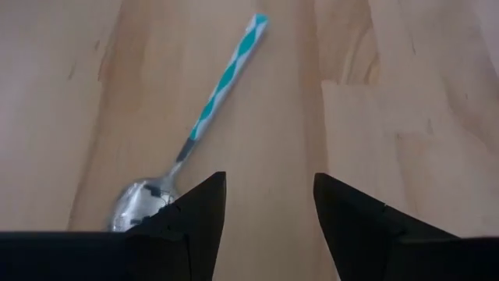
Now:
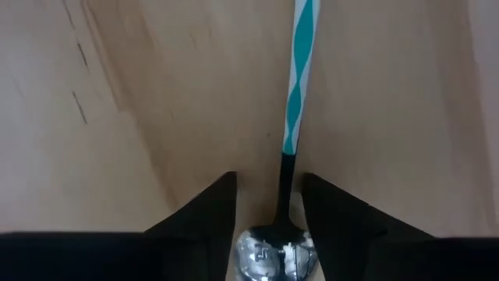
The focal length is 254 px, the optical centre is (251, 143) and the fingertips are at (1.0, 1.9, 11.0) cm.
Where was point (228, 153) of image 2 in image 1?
[153, 133]
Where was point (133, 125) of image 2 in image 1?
[101, 92]
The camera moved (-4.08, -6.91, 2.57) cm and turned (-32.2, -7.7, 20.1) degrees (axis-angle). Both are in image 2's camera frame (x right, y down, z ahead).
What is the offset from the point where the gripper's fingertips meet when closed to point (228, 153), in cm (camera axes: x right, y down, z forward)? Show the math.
Match in image 1: (153, 133)
Lens distortion: small
Without the rotation = (153, 133) rotated by (32.2, 7.7, -20.1) degrees = (154, 13)
Shift in y = 13 - 153 = -140 px
Pixels from centre = 13 - 143 = -130 px
Depth = (focal length * move down - pixels from centre * move ahead) / shift = (254 * (-6.91) - (-130) * 2.57) / (-140) = (-1755.14 - (-334.1)) / (-140) = -1421.04 / (-140) = 10.2 cm
Right of the camera = (x - centre x) * depth / focal length = (228 - 251) * 10.2 / 254 = -0.9 cm
Down from the camera = (y - centre y) * depth / focal length = (153 - 143) * 10.2 / 254 = 0.4 cm
From the fingertips = (right, down, depth) - fingertips = (-0.9, 0.4, 10.2) - (1.0, 1.9, 11.0) = (-1.9, -1.5, -0.8) cm
Between the fingers? maybe
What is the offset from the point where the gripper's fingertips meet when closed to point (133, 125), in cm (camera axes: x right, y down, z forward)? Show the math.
Match in image 1: (101, 92)
Lens distortion: small
Without the rotation = (101, 92) rotated by (32.2, 7.7, -20.1) degrees = (78, -12)
Shift in y = -12 - 125 = -137 px
Pixels from centre = -12 - 143 = -155 px
Depth = (focal length * move down - pixels from centre * move ahead) / shift = (254 * (-6.91) - (-155) * 2.57) / (-137) = (-1755.14 - (-398.35)) / (-137) = -1356.79 / (-137) = 9.9 cm
Right of the camera = (x - centre x) * depth / focal length = (133 - 251) * 9.9 / 254 = -4.6 cm
Down from the camera = (y - centre y) * depth / focal length = (125 - 143) * 9.9 / 254 = -0.7 cm
From the fingertips = (right, down, depth) - fingertips = (-4.6, -0.7, 9.9) - (1.0, 1.9, 11.0) = (-5.6, -2.6, -1.1) cm
Between the fingers? no
